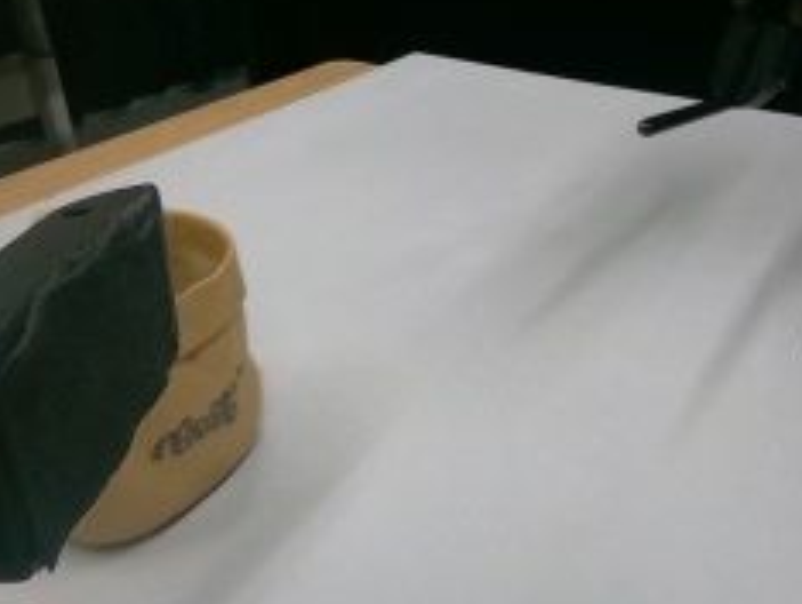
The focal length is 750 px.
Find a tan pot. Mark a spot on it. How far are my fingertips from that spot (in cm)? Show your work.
Where the fingertips would meet: pixel (475, 218), depth ≈ 10.8 cm
Tan pot: pixel (197, 430), depth ≈ 22.9 cm
Forward = object depth − fingertip depth = 22.9 − 10.8 = 12.1 cm
Right of the fingertips ≈ -8.0 cm
Down from the fingertips ≈ 6.0 cm
Total distance = √(forward² + right² + down²) = √(12.1² + (-8.0)² + 6.0²) = 15.7 cm
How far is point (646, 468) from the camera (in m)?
0.262
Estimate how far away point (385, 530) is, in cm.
23.7
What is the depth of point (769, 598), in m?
0.216
